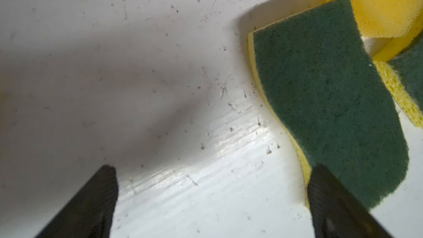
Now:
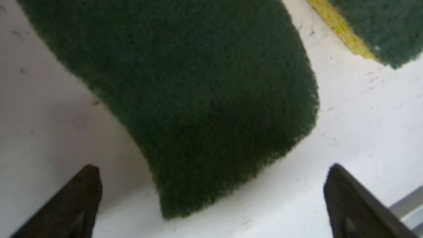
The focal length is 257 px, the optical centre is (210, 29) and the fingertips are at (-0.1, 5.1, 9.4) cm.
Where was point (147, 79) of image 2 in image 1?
[331, 135]
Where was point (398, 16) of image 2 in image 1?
out of view
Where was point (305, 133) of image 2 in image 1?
[402, 178]
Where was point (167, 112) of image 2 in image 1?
[339, 156]
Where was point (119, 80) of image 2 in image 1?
[317, 135]
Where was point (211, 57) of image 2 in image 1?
[361, 126]
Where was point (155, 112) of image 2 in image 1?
[333, 155]
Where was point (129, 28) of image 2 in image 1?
[325, 106]
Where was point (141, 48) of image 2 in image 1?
[329, 118]
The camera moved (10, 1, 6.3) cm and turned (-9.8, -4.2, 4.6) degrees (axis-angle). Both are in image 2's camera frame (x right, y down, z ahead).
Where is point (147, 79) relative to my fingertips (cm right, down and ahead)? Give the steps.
Same point in image 1: (331, 135)
Lens distortion: small
Without the rotation = (331, 135) rotated by (9.8, 4.2, -4.6) degrees = (354, 79)
Shift in x = 354 - 147 = 207 px
Pixels from centre = 354 - 210 = 144 px
Depth = (focal length * move right - pixels from centre * move ahead) / shift = (257 * 10 - 144 * 6.3) / 207 = (2570 - 907.2) / 207 = 1662.8 / 207 = 8.0 cm
Right of the camera = (x - centre x) * depth / focal length = (147 - 210) * 8.0 / 257 = -2.0 cm
Down from the camera = (y - centre y) * depth / focal length = (79 - 29) * 8.0 / 257 = 1.6 cm
Offset = (right, down, depth) - fingertips = (-2.0, 1.6, 8.0) - (-0.1, 5.1, 9.4) = (-1.9, -3.5, -1.4) cm
Between the fingers? no
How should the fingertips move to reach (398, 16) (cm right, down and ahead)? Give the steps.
Same point in image 1: out of view, so can't triangulate
Estimated depth ~ 10.0 cm
Right of the camera = (x - centre x) * depth / focal length = (398 - 210) * 10.0 / 257 = 7.3 cm
Down from the camera = (y - centre y) * depth / focal length = (16 - 29) * 10.0 / 257 = -0.5 cm
Offset = (right, down, depth) - fingertips = (7.3, -0.5, 10.0) - (-0.1, 5.1, 9.4) = (7.4, -5.6, 0.6) cm
Between the fingers? no
